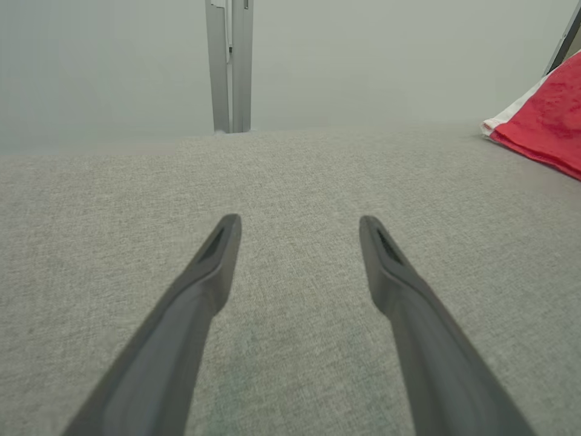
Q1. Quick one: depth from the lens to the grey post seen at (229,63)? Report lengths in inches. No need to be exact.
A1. around 22 inches

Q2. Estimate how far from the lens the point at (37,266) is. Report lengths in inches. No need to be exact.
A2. around 6 inches

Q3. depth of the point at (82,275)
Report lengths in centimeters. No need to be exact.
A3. around 15 centimeters

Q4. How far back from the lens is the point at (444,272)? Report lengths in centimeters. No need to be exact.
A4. around 17 centimeters

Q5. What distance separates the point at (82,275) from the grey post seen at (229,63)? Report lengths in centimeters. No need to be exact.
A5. around 52 centimeters

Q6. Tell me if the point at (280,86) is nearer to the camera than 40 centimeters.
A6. no

